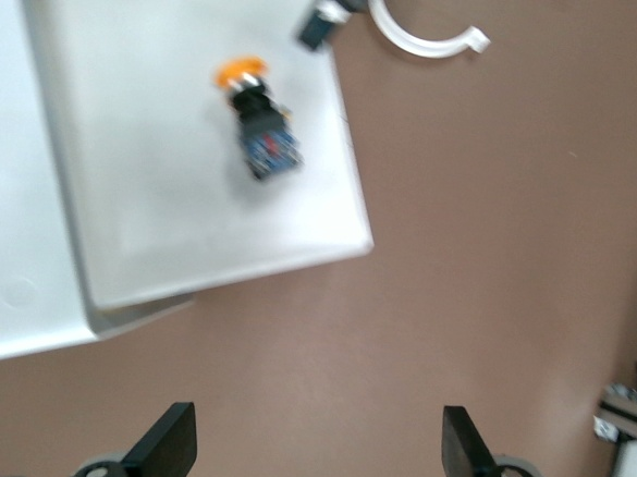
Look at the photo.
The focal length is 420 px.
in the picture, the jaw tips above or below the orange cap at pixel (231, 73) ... below
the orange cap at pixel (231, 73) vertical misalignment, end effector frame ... 17 centimeters up
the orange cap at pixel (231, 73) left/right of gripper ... left
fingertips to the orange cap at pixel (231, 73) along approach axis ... 15 centimeters
